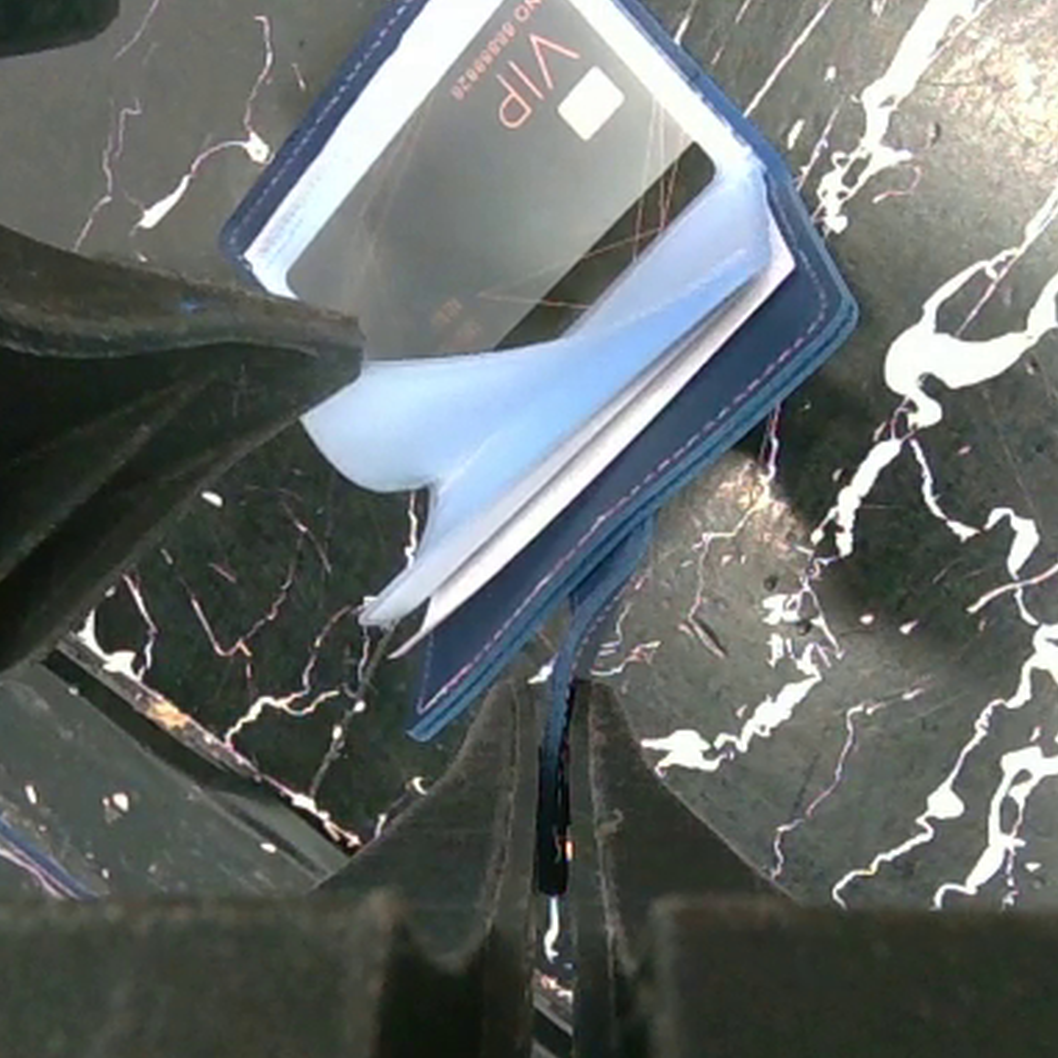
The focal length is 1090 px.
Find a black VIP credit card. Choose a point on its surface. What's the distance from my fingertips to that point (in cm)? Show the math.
Where the fingertips would meet: at (559, 709), depth ~ 14.9 cm
Black VIP credit card: at (534, 176), depth ~ 22.3 cm
Forward = object depth - fingertip depth = 22.3 - 14.9 = 7.4 cm
Right of the fingertips ~ -0.6 cm
Down from the fingertips ~ -9.9 cm
Total distance = sqrt(forward**2 + right**2 + down**2) = sqrt(7.4**2 + (-0.6)**2 + (-9.9)**2) = 12.4 cm
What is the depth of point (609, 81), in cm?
21.3
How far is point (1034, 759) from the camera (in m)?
0.22
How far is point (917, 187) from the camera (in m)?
0.20
